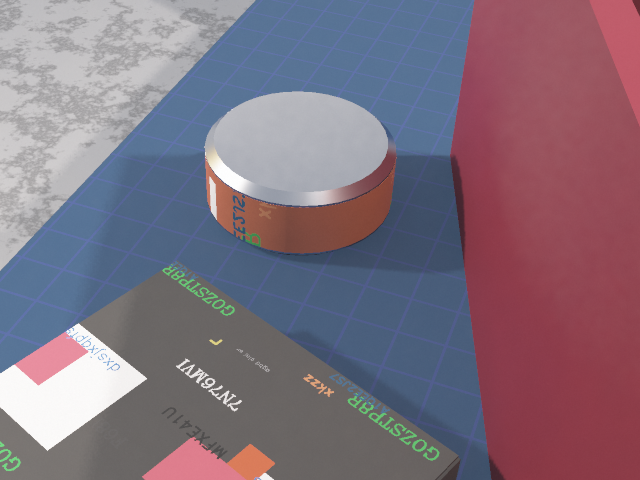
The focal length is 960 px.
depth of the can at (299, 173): 40.3 cm
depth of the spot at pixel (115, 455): 29.7 cm
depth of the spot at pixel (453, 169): 46.2 cm
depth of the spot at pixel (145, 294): 35.2 cm
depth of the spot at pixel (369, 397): 31.9 cm
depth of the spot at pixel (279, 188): 39.4 cm
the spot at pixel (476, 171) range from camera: 39.4 cm
